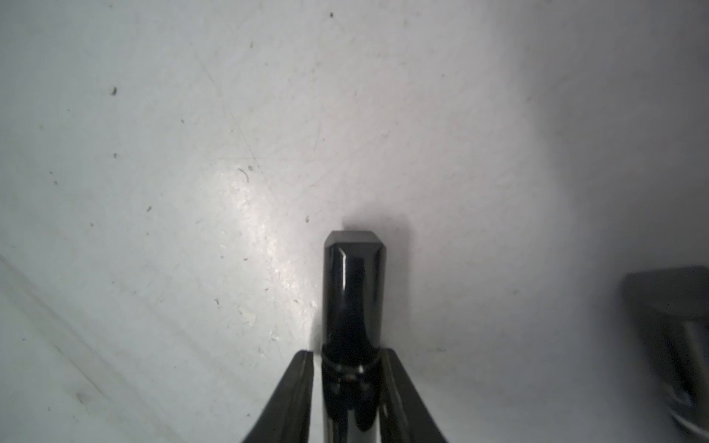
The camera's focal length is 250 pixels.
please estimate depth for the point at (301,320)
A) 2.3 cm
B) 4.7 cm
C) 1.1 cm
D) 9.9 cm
D
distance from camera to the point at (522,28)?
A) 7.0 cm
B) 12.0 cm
A
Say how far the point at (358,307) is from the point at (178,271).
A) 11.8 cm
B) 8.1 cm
B
